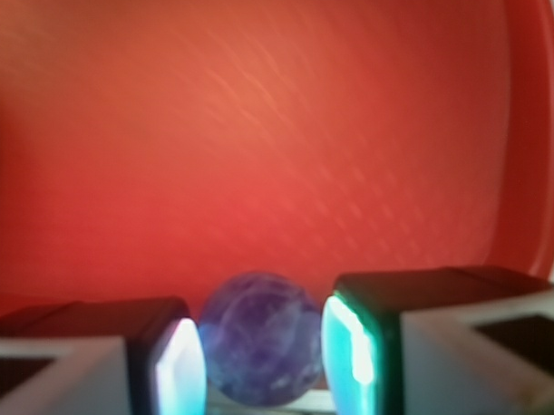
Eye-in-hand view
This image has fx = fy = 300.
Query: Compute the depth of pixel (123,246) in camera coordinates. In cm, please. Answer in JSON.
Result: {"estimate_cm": 9.4}
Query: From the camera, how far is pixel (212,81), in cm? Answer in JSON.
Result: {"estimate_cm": 9.4}
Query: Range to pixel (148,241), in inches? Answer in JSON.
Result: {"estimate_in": 3.8}
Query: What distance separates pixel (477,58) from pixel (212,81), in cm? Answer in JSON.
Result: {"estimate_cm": 9.5}
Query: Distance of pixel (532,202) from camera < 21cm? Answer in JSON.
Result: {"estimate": true}
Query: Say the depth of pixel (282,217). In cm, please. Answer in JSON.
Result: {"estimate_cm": 10.1}
